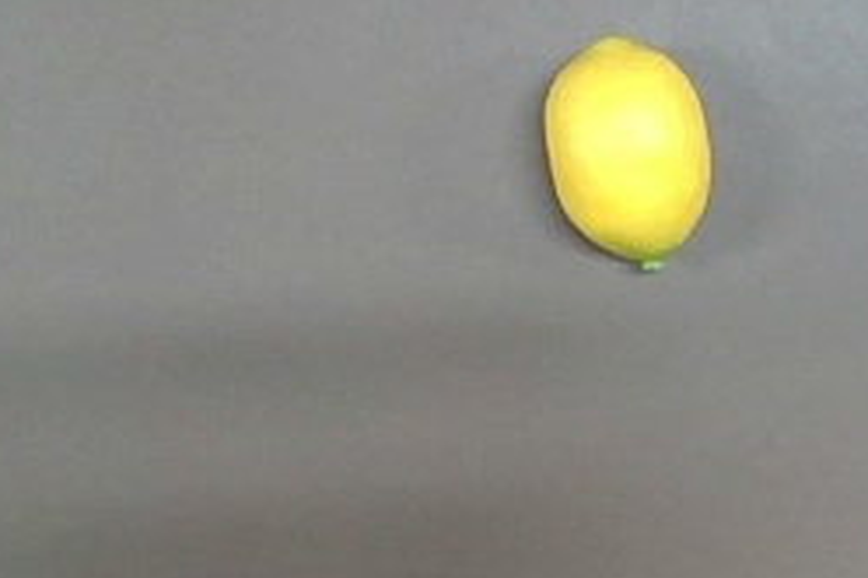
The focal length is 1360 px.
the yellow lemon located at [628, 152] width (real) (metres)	0.065
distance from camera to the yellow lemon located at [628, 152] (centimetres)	51.6
